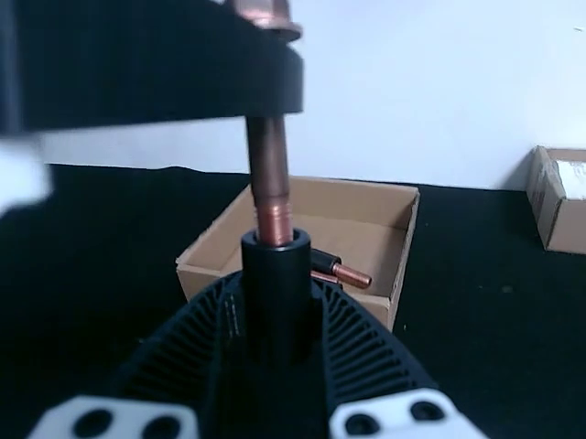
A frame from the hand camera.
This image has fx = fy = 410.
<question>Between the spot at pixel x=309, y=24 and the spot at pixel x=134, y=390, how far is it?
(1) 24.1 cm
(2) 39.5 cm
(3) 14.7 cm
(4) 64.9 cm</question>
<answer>2</answer>
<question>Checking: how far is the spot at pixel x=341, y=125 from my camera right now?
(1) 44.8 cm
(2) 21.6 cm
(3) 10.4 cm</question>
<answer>1</answer>
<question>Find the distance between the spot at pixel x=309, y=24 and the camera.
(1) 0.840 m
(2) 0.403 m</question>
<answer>2</answer>
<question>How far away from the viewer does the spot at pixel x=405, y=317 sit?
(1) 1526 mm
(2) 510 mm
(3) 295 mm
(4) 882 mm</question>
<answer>3</answer>
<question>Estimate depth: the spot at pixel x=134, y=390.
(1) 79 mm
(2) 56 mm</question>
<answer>1</answer>
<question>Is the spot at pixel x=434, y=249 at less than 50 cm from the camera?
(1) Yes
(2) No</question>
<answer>1</answer>
